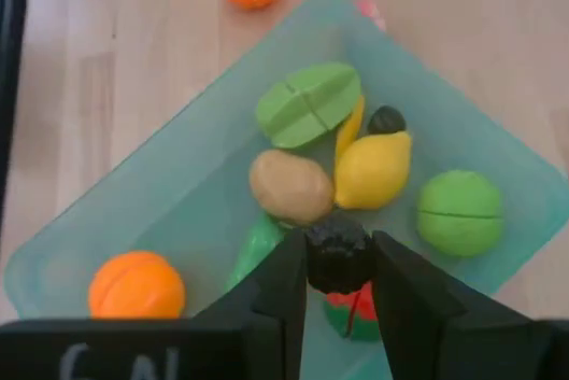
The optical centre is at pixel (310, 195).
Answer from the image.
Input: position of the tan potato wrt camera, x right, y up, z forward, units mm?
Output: -10, 3, 214
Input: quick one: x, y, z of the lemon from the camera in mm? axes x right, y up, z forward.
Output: 39, 13, 206
